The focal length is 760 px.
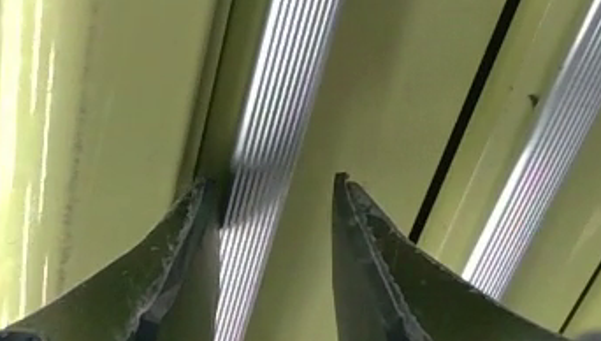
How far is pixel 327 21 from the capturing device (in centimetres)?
12.9

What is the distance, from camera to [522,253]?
0.579ft

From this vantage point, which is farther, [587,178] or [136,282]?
[587,178]

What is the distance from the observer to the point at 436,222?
17.5 centimetres

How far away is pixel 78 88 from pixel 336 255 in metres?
0.052

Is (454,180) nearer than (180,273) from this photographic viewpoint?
No

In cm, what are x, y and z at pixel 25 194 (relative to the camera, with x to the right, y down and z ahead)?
(-5.0, 0.4, 13.8)

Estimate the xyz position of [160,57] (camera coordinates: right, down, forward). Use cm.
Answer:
(-2.3, -1.9, 12.4)

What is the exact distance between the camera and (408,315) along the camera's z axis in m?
0.084

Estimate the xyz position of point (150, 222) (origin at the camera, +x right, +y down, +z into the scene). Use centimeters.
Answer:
(-2.9, 1.0, 14.5)

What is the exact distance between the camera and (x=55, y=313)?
0.276 ft

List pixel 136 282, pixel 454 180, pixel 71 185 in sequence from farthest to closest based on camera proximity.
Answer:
pixel 454 180 > pixel 71 185 > pixel 136 282

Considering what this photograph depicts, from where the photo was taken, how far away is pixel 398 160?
165 millimetres

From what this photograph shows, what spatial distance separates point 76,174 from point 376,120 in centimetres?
6.1

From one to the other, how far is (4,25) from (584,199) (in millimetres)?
137

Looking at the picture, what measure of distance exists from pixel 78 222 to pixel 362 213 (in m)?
0.054

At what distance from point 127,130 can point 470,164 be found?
7.5 cm

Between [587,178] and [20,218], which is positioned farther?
[587,178]

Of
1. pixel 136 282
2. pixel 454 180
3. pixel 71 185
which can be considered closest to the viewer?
pixel 136 282

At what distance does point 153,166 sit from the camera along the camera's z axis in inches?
5.42

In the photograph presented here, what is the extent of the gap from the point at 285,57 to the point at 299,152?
2.1 cm

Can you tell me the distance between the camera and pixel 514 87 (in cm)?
15.2

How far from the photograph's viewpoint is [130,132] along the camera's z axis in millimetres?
132
